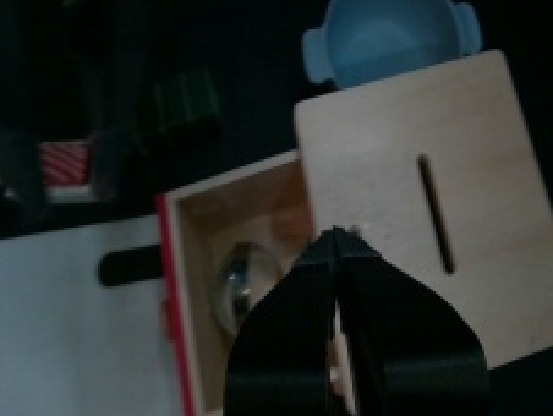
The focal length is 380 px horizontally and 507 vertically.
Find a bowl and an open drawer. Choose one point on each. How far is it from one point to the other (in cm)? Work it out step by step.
Bowl: at (387, 18), depth: about 37.2 cm
Open drawer: at (177, 282), depth: about 23.7 cm
Difference in the image plane: about 23.3 cm
Depth difference = 37.2 - 23.7 = 13.5 cm
Straight-line distance = sqrt(difference in the image plane^2 + depth difference^2) = sqrt(23.3^2 + 13.5^2) = 26.9 cm
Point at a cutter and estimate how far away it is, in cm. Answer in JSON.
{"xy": [243, 277], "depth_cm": 27.9}
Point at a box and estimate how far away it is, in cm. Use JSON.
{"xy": [429, 209], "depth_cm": 24.2}
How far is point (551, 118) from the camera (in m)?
0.389
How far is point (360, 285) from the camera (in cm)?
9.9
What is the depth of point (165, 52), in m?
0.383
